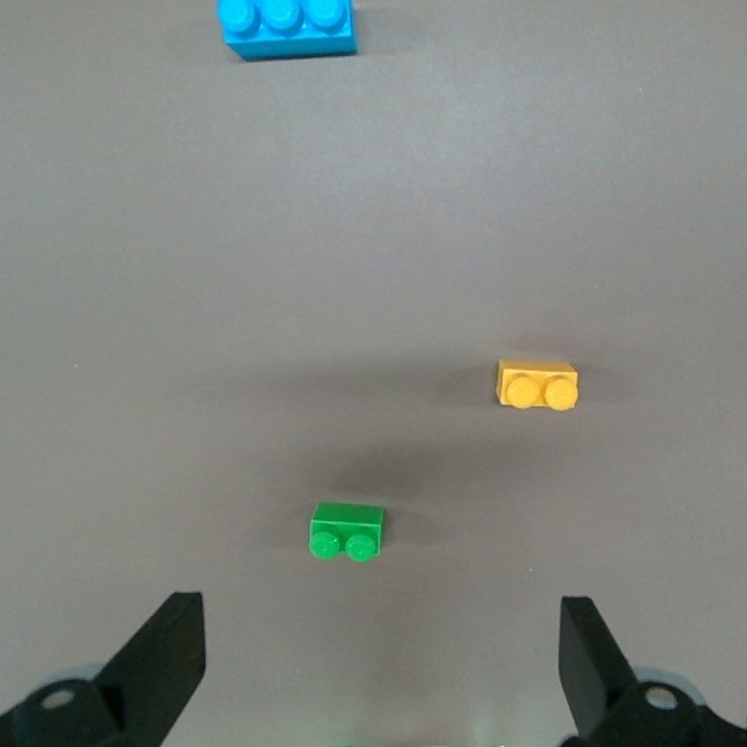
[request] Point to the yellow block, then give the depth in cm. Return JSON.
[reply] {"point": [539, 385], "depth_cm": 49.2}
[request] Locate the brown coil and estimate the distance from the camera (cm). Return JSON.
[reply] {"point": null, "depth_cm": null}
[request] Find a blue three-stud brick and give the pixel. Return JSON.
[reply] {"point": [287, 24]}
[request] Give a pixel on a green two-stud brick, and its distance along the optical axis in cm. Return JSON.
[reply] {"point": [344, 534], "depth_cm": 53.1}
